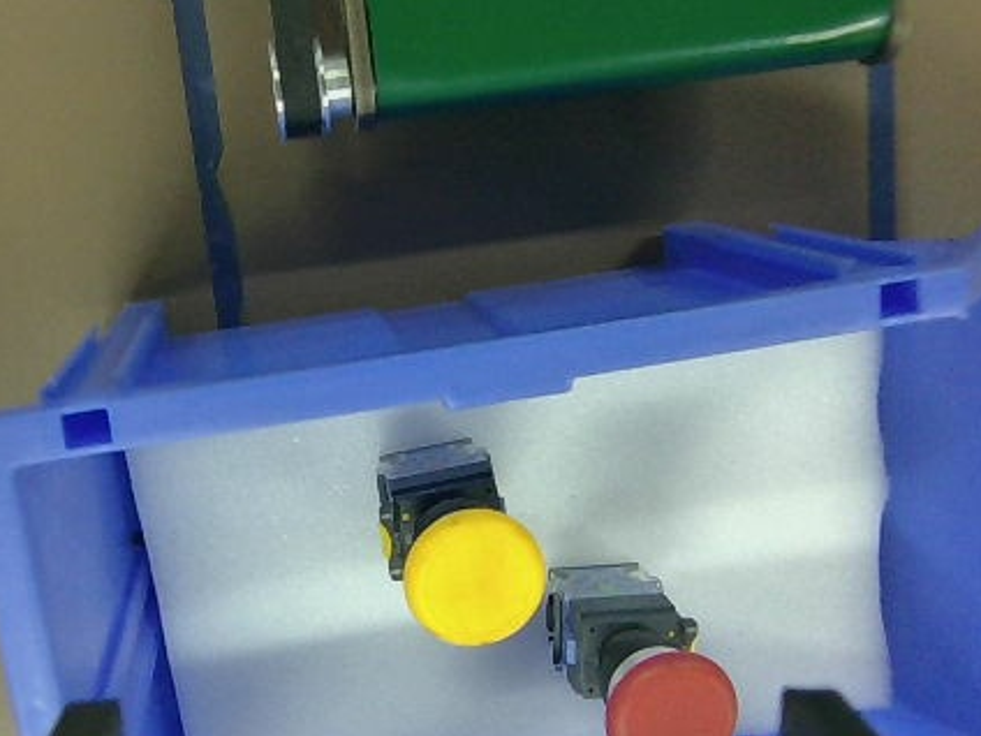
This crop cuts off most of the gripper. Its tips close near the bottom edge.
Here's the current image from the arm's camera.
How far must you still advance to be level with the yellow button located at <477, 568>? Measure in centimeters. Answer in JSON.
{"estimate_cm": 13.8}

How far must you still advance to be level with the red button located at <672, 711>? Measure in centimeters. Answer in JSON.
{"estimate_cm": 14.6}

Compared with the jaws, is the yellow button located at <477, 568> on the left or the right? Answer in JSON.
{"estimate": "right"}

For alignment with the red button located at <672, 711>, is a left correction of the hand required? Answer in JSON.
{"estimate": false}

